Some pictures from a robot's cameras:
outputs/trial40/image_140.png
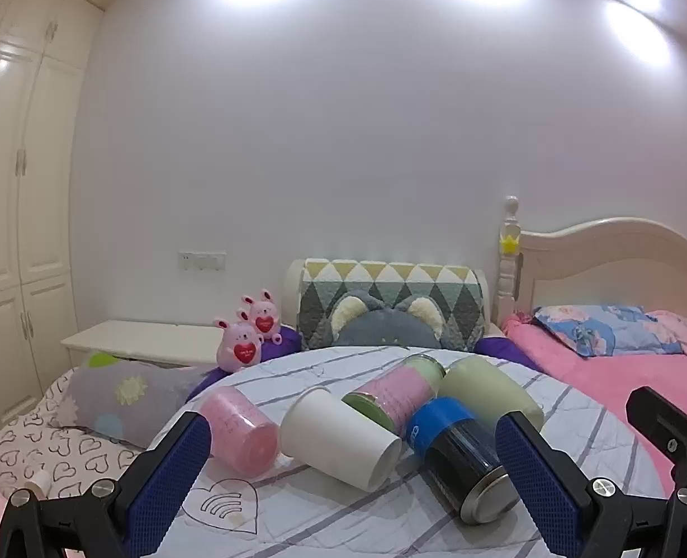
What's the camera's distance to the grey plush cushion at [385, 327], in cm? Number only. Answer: 104.0
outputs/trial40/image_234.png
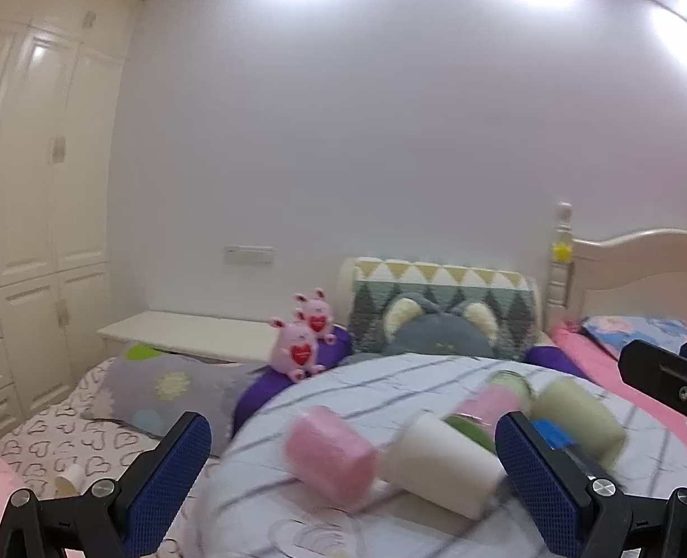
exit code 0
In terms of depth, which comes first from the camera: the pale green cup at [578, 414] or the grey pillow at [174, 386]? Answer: pale green cup
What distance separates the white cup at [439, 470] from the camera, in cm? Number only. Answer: 21.8
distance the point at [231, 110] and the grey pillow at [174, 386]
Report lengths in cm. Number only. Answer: 118.9
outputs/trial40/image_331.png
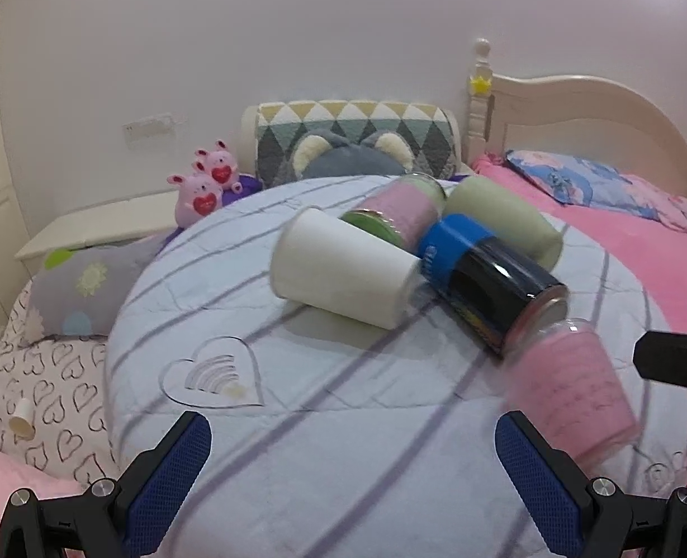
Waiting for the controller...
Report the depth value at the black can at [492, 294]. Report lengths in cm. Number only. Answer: 20.2
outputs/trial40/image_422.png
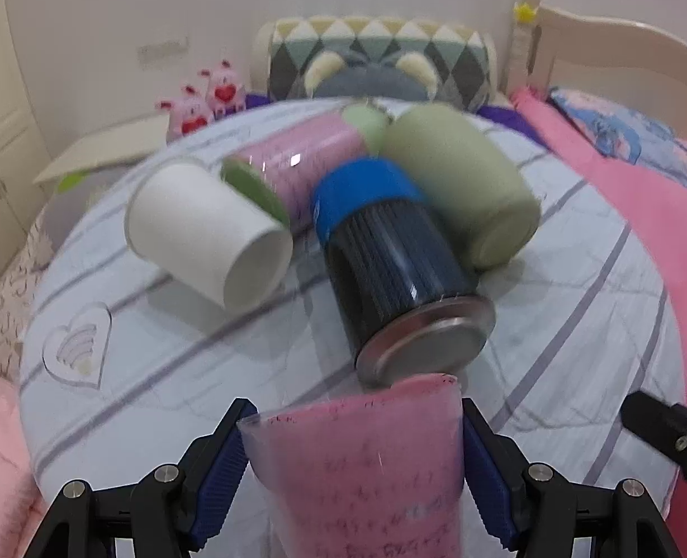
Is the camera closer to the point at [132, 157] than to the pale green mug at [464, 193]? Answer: No.
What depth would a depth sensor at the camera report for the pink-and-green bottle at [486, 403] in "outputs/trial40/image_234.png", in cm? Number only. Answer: 28.7
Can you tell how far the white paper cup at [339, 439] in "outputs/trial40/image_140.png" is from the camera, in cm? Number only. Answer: 24.7
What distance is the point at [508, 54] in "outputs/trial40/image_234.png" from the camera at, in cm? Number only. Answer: 110.3
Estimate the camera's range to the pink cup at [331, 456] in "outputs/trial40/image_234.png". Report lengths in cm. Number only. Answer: 23.3
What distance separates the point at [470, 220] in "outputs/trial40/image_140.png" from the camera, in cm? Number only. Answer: 131.2
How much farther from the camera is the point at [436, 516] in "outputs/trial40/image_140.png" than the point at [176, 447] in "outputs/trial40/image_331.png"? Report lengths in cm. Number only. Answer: 13.0
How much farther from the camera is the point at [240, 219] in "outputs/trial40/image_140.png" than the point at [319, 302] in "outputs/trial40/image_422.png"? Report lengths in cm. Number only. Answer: 121.4
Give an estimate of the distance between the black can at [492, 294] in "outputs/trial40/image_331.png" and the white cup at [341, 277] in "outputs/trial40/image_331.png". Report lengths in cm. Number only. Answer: 9.6
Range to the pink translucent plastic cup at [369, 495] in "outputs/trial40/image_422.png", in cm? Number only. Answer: 6.8
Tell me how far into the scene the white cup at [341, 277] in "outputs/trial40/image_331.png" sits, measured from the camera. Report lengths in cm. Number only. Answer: 21.6
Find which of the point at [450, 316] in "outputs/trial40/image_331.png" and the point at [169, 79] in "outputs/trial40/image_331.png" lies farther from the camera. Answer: point at [169, 79] in "outputs/trial40/image_331.png"
